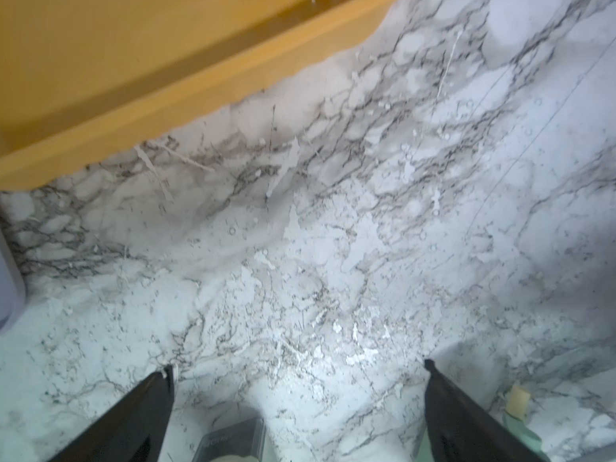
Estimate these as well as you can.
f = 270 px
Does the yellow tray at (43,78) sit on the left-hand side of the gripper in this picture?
yes
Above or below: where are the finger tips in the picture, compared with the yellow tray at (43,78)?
below
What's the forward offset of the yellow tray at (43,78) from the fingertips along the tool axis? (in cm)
about 16.6 cm
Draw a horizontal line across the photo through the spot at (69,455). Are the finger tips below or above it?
above
